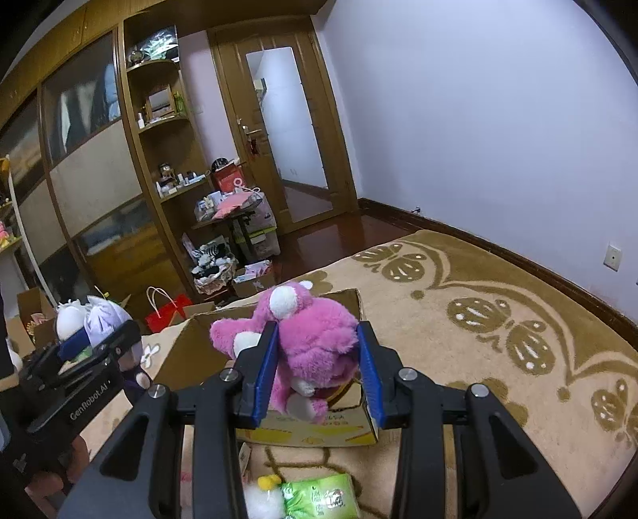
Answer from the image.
Operator: For the spot at pixel <485, 128> and the spot at pixel <406, 364>, how much farther from the camera is the first? I need it in metres. Just the number.
Robot: 0.55
Operator: Camera distance of the spot at pixel <361, 207>? I need it in metres. Just the number.
Robot: 2.32
Operator: From this vantage point, how far off is the spot at pixel <407, 154>? I need it in metres. Just the number.
Robot: 1.45
Operator: the depth at the spot at pixel <499, 218>? I need it in metres. Just the number.
Robot: 0.99
Operator: How far into the scene is the spot at pixel <140, 325>, counting from the camera? I need it in metres. Just the number.
Robot: 1.13
Operator: Tell me how far it is between the spot at pixel <407, 154> and the spot at pixel <361, 207>. I need it in metres. Just the number.
Robot: 0.90
Operator: Report the depth value at the spot at pixel <184, 264>. I need it in metres. Just the number.
Robot: 1.32
Operator: dist the spot at pixel <485, 128> to the spot at pixel <406, 364>? I need it in metres. Just the number.
Robot: 1.17
